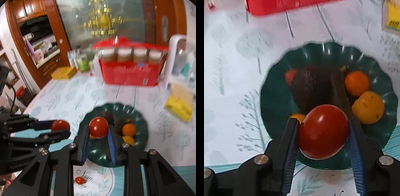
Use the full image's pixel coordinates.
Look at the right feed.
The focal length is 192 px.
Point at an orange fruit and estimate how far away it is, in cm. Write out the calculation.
Pixel: (357, 83)
Opposite edges: (346, 89), (368, 77)
Size in pixels = sqrt((368 - 346)^2 + (89 - 77)^2) = 25 px
True size ≈ 4.4 cm
Depth = focal length * true size / size in pixels = 192 * 4.4 / 25 = 33.8 cm
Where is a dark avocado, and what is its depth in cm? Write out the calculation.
Pixel: (310, 88)
Opposite edges: (292, 94), (331, 81)
Size in pixels = sqrt((331 - 292)^2 + (94 - 81)^2) = 41 px
True size ≈ 6.5 cm
Depth = focal length * true size / size in pixels = 192 * 6.5 / 41 = 30.4 cm
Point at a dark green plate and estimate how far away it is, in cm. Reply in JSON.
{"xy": [275, 95], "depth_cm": 31.8}
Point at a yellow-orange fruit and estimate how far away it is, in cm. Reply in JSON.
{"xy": [368, 107], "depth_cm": 28.6}
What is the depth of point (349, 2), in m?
0.495
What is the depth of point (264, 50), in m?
0.384
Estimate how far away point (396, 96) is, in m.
0.326
